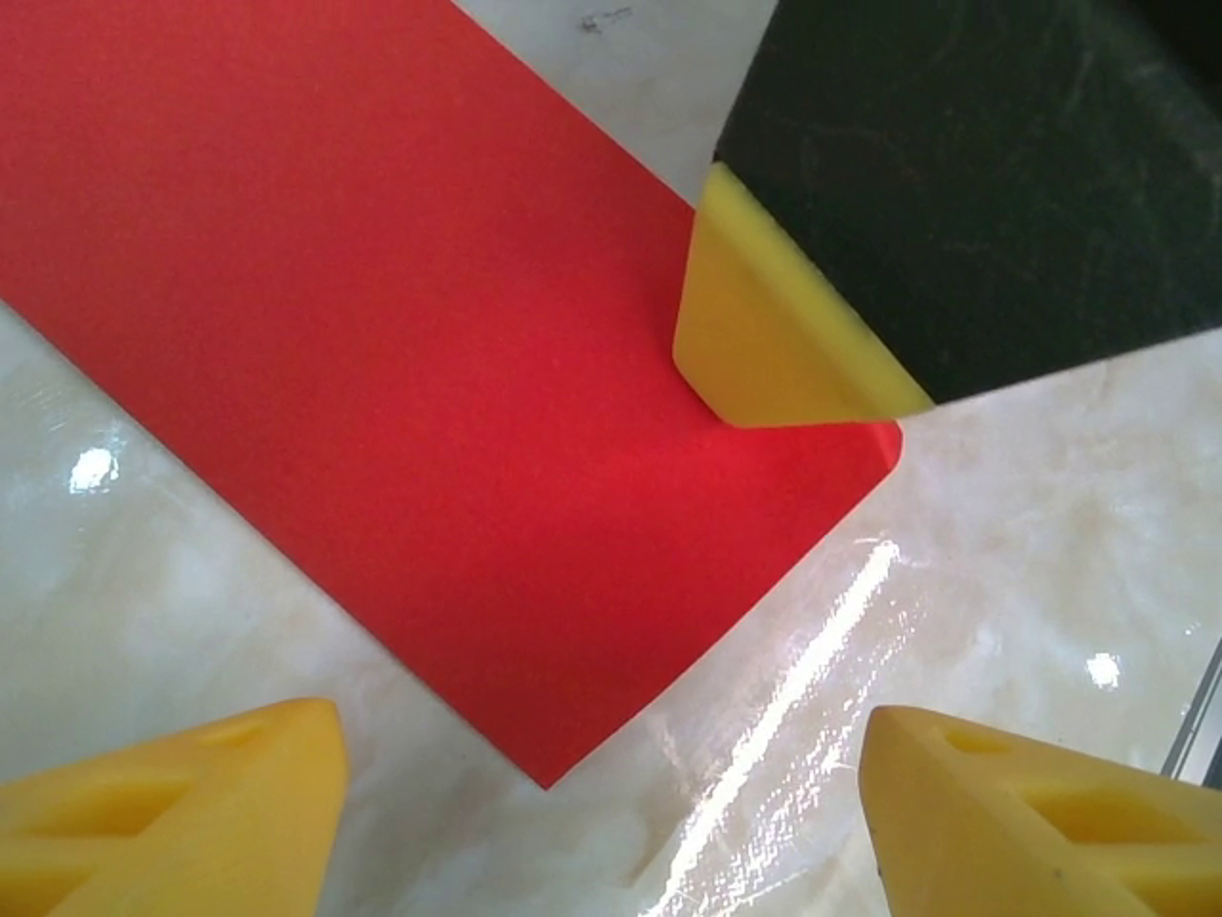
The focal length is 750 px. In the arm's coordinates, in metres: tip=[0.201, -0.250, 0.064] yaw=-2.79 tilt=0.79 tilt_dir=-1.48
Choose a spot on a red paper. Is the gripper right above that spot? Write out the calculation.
Red paper: pixel (375, 281)
Spot straight below the gripper: (533, 725)
Offset right in the image ≈ -0.037 m
Offset up in the image ≈ 0.088 m
Image right, in the arm's axes = (cos(yaw), sin(yaw)) = (cos(-2.79), sin(-2.79)) = (-0.939, -0.344)
Image up, in the arm's axes = (-sin(yaw), cos(yaw)) = (0.344, -0.939)
Move = offset right × image right + offset up × image up = -0.037 × (-0.939, -0.344) + 0.088 × (0.344, -0.939) = (0.065, -0.070) m
Target = tip + move = (0.201, -0.250) + (0.065, -0.070) = (0.266, -0.320) m
Length of the move = √(0.065² + (-0.070)²) = 0.096 m
Lined up (within 0.02 m)? 0.096 ≥ 0.02, so no
